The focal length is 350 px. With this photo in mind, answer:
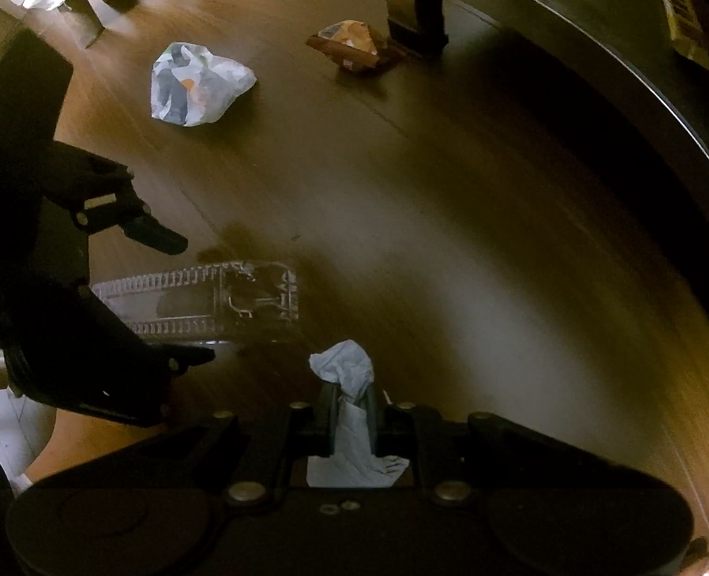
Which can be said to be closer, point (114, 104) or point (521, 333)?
point (521, 333)

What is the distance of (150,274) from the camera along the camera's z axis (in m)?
0.244

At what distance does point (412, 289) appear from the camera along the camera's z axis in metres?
0.209

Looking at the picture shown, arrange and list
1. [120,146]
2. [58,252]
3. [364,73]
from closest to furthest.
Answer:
[58,252], [364,73], [120,146]

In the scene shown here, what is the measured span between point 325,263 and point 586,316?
17.2cm

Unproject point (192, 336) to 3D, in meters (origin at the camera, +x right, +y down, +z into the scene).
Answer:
(-0.116, 0.033, 0.230)

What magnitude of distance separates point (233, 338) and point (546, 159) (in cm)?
24.5

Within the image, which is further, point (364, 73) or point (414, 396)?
point (364, 73)

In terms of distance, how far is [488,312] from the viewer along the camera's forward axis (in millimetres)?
200

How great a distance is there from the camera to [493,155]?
0.208 metres

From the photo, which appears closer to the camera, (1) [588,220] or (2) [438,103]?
(1) [588,220]

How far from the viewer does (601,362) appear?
0.183 m

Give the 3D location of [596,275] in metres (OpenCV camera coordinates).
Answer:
(0.158, -0.010, 0.189)

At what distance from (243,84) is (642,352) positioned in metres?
0.356

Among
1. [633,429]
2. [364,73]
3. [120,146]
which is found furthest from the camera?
[120,146]

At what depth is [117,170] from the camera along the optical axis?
0.151m

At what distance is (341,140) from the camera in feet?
0.744

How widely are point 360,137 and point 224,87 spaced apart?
11.7 centimetres

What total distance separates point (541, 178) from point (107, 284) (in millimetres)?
349

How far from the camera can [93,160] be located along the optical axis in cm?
13.3

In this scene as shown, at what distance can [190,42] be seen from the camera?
0.270 metres

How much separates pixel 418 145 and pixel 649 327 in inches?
8.08

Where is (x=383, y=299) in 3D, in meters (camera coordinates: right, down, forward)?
(0.017, 0.007, 0.212)
